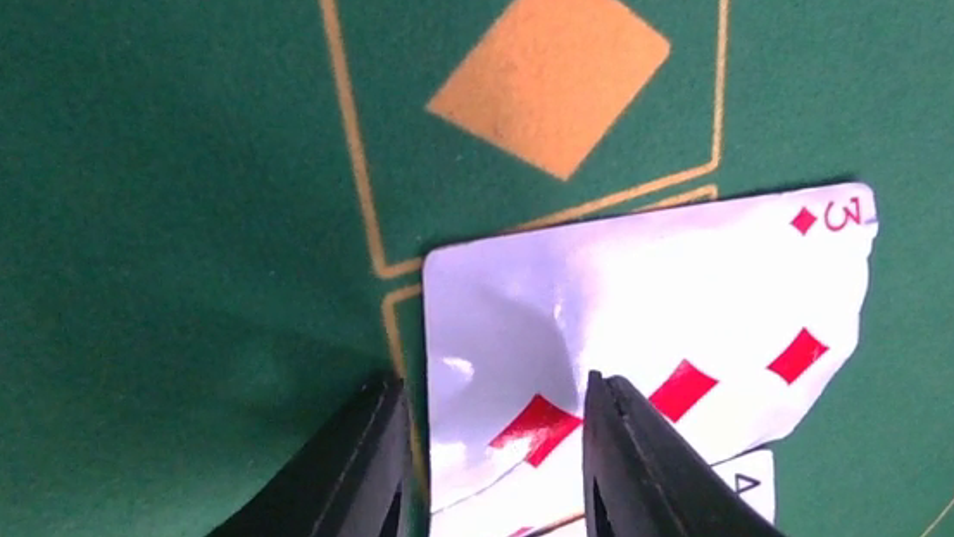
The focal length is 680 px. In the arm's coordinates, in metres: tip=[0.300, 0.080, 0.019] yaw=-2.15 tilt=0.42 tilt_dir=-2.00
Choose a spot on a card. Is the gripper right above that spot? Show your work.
Card: pixel (721, 304)
Going straight down, the gripper lands at: (485, 397)
Gap right in the picture ≈ 0.044 m
Gap up in the picture ≈ 0.005 m
Picture right, in the arm's axes = (cos(yaw), sin(yaw)) = (cos(-2.15), sin(-2.15)) = (-0.547, -0.837)
Picture up, in the arm's axes = (-sin(yaw), cos(yaw)) = (0.837, -0.547)
Move = gap right × picture right + gap up × picture up = 0.044 × (-0.547, -0.837) + 0.005 × (0.837, -0.547) = (-0.020, -0.040) m
Target = tip + move = (0.300, 0.080) + (-0.020, -0.040) = (0.280, 0.040) m
Length of the move = √((-0.020)² + (-0.040)²) = 0.045 m
Lined up (within 0.02 m)? 0.045 ≥ 0.02, so no
